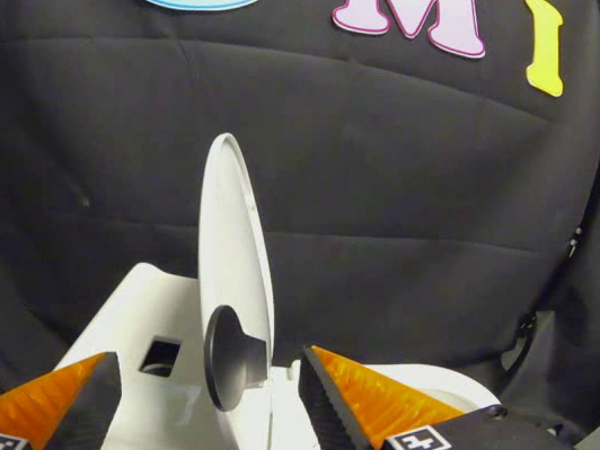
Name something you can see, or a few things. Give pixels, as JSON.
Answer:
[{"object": "toilet lid", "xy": [232, 241]}, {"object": "dark round knob", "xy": [229, 358]}]

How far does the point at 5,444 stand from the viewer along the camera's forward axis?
2.07 inches

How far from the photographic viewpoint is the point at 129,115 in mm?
584

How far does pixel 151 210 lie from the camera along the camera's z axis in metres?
0.662

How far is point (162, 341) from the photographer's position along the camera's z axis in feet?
1.157

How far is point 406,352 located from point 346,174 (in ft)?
1.997

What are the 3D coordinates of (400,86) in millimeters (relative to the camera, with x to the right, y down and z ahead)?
(216, -309, 678)

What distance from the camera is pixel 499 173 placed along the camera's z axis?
79.6 cm

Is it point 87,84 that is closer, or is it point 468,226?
point 87,84

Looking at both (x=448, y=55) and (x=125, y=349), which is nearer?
(x=125, y=349)

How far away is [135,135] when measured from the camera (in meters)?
0.602

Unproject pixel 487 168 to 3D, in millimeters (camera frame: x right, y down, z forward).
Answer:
(451, -142, 785)

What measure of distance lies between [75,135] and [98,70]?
0.149 metres

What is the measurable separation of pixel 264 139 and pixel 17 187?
520mm

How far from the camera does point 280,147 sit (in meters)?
0.675

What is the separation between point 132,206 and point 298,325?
0.480 meters

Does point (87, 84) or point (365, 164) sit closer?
point (87, 84)

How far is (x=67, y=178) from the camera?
60.2cm
